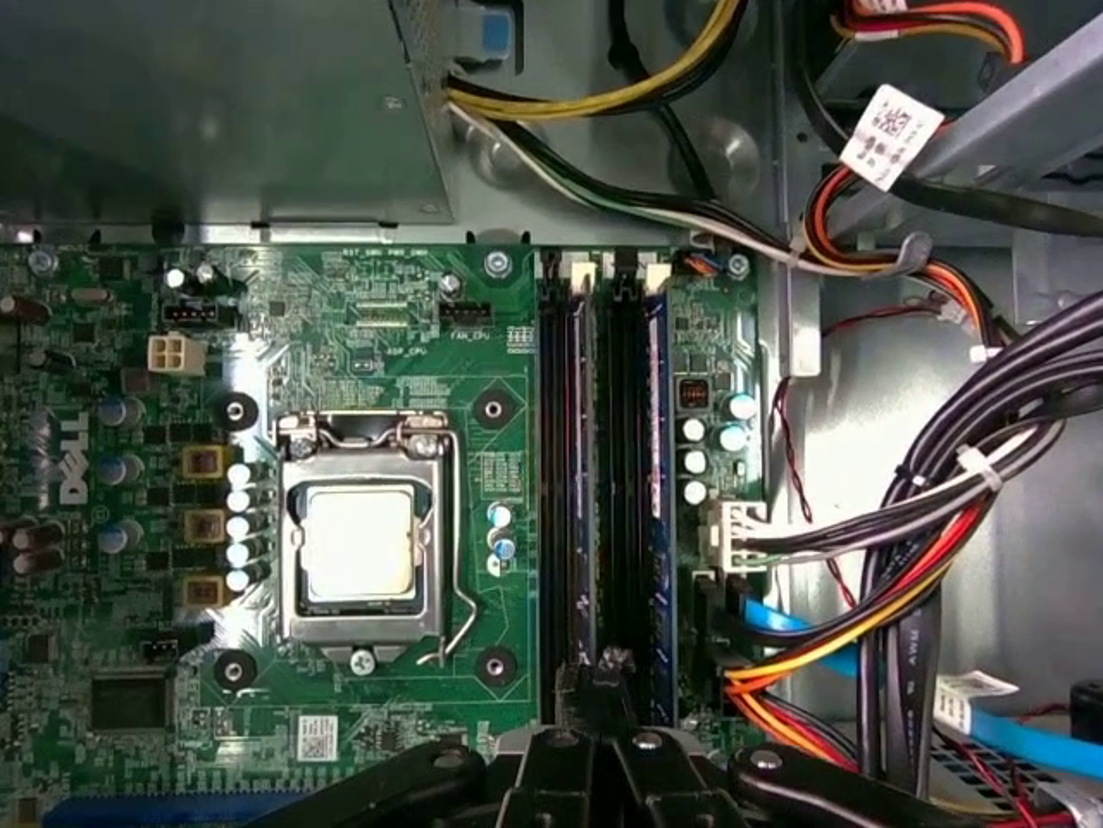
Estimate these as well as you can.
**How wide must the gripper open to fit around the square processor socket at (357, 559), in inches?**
1.2 inches

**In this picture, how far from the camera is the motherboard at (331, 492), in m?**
0.195 meters

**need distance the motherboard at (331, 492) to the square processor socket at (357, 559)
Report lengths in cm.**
2.1 centimeters

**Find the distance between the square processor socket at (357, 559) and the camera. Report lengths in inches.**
7.6 inches

